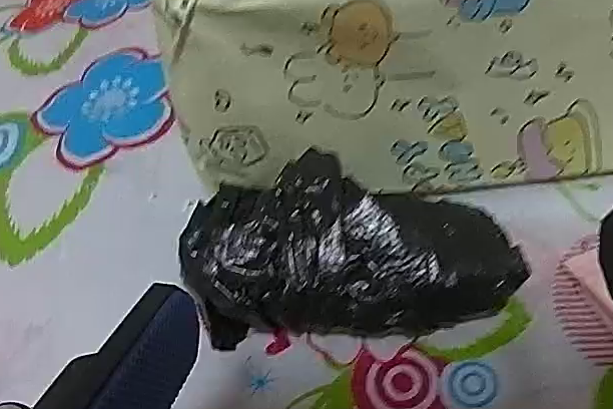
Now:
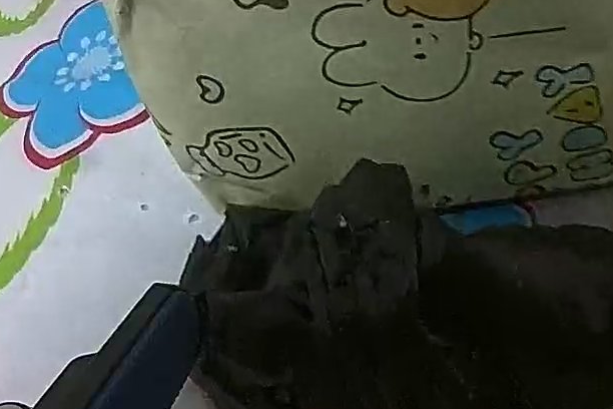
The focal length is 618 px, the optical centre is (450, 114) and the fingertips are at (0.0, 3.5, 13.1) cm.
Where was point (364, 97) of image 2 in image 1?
[312, 112]
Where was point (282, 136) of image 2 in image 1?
[262, 135]
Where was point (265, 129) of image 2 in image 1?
[252, 129]
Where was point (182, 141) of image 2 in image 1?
[198, 137]
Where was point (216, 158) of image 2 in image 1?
[218, 149]
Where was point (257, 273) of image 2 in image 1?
[238, 228]
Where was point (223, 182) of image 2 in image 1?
[219, 170]
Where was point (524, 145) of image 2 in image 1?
[414, 153]
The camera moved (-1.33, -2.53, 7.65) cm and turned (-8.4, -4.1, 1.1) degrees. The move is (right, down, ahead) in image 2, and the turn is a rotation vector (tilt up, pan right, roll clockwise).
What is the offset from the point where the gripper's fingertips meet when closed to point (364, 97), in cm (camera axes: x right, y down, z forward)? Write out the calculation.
Match in image 1: (312, 112)
Lens distortion: small
With the camera's turn undone = (312, 112) rotated by (8.4, 4.1, -1.1) degrees = (356, 24)
Shift in y = 24 - 97 = -73 px
Pixels from centre = 24 - 114 = -90 px
Depth = (focal length * move down - pixels from centre * move ahead) / shift = (618 * (-2.53) - (-90) * 7.65) / (-73) = (-1563.54 - (-688.5)) / (-73) = -875.04 / (-73) = 12.0 cm
Right of the camera = (x - centre x) * depth / focal length = (364 - 450) * 12.0 / 618 = -1.7 cm
Down from the camera = (y - centre y) * depth / focal length = (97 - 114) * 12.0 / 618 = -0.3 cm
Offset = (right, down, depth) - fingertips = (-1.7, -0.3, 12.0) - (0.0, 3.5, 13.1) = (-1.7, -3.8, -1.1) cm
Between the fingers? no
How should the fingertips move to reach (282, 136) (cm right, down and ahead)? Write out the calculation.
Match in image 1: (262, 135)
Lens distortion: small
With the camera's turn undone = (262, 135) rotated by (8.4, 4.1, -1.1) degrees = (308, 48)
Shift in y = 48 - 136 = -88 px
Pixels from centre = 48 - 114 = -66 px
Depth = (focal length * move down - pixels from centre * move ahead) / shift = (618 * (-2.53) - (-66) * 7.65) / (-88) = (-1563.54 - (-504.9)) / (-88) = -1058.64 / (-88) = 12.0 cm
Right of the camera = (x - centre x) * depth / focal length = (282 - 450) * 12.0 / 618 = -3.3 cm
Down from the camera = (y - centre y) * depth / focal length = (136 - 114) * 12.0 / 618 = 0.4 cm
Offset = (right, down, depth) - fingertips = (-3.3, 0.4, 12.0) - (0.0, 3.5, 13.1) = (-3.3, -3.1, -1.1) cm
Between the fingers? no
